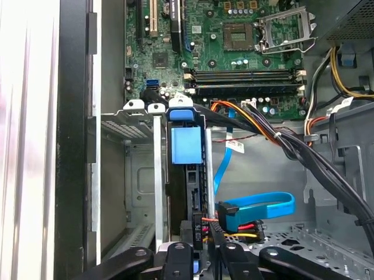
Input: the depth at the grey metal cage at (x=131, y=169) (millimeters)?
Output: approx. 327 mm
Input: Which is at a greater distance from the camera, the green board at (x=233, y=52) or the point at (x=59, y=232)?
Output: the green board at (x=233, y=52)
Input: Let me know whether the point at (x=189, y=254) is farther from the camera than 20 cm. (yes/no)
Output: no
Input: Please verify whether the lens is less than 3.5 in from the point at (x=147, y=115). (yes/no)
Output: no
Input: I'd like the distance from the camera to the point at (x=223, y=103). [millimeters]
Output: approx. 282 mm
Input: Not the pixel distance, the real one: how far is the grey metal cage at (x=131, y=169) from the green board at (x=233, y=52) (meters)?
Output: approx. 0.219 m
